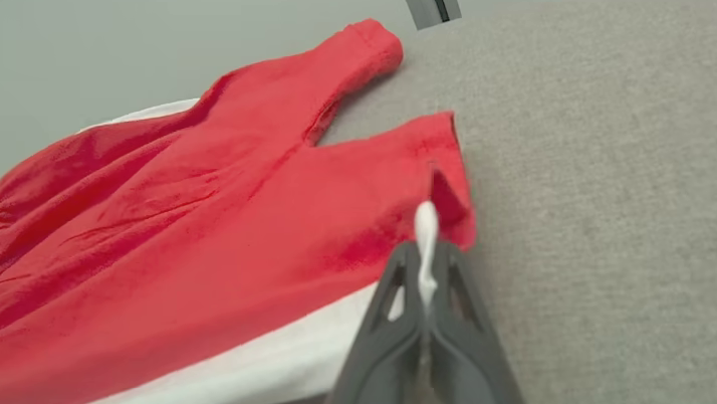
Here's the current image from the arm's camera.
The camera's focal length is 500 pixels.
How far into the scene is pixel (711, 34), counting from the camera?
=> 21.0 cm
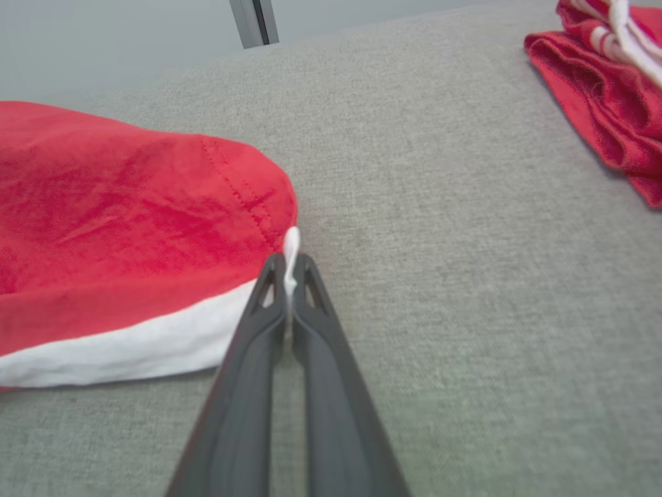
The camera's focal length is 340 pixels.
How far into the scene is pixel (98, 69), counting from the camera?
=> 57.2 cm
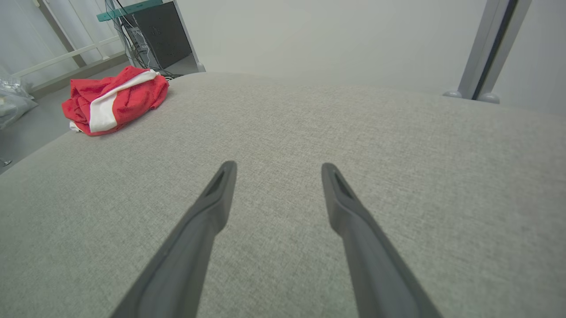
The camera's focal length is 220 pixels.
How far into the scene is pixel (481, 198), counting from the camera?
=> 14.0 cm
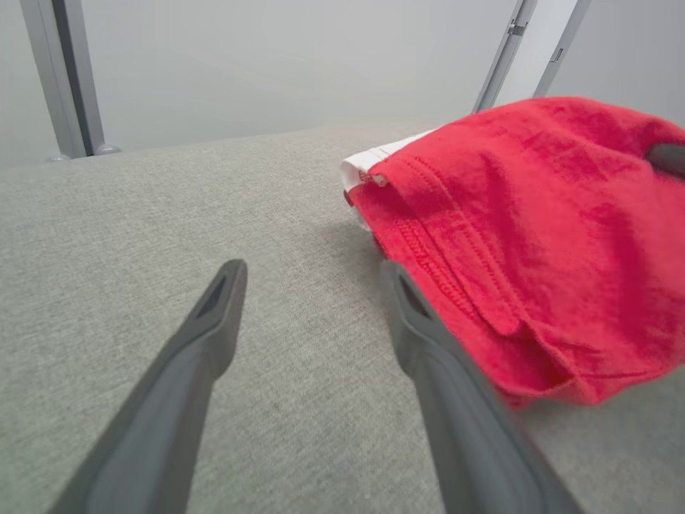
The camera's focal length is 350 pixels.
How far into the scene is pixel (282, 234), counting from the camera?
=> 20.2 cm
